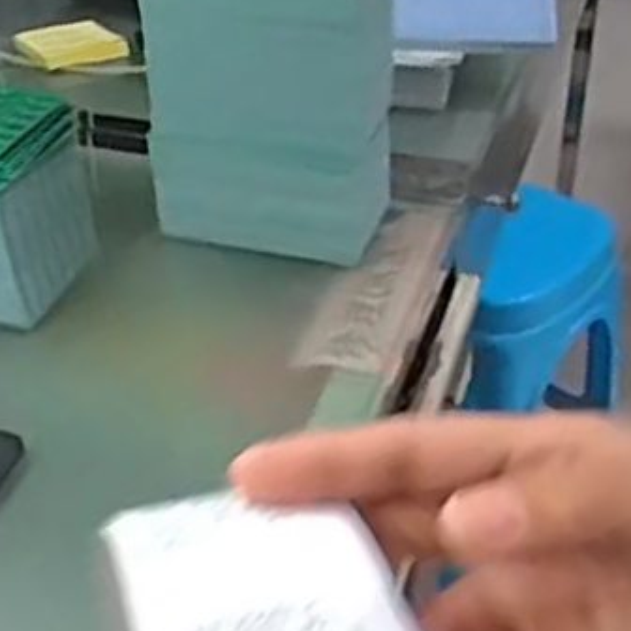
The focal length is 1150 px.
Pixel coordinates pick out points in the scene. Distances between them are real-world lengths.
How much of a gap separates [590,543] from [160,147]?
509mm

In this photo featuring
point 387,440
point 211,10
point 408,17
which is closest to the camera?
point 387,440

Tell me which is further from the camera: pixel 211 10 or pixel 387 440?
pixel 211 10

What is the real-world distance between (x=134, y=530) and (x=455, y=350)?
48.8cm

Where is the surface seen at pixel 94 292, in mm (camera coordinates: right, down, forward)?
(-146, -15, 754)

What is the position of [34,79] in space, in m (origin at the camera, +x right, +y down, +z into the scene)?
(-0.248, -0.208, 0.999)

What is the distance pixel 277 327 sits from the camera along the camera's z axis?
771mm

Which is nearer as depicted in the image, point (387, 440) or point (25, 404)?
point (387, 440)

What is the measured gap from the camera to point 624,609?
11.24 inches

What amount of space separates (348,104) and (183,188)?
123mm

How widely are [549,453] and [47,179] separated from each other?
17.19 inches

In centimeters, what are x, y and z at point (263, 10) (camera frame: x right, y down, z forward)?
(-2.9, -17.0, 63.5)

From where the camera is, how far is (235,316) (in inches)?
30.39

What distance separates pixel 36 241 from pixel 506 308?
2.358 feet

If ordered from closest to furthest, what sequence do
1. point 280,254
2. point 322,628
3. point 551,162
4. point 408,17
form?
point 322,628
point 280,254
point 408,17
point 551,162

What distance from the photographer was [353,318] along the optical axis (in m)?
0.664

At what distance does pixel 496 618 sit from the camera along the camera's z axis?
0.934 ft

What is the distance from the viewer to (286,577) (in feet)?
0.850

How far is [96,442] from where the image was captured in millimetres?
784

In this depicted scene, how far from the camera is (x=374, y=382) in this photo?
624 millimetres

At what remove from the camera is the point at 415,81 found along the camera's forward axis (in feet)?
2.966

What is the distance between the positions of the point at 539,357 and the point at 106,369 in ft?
2.145
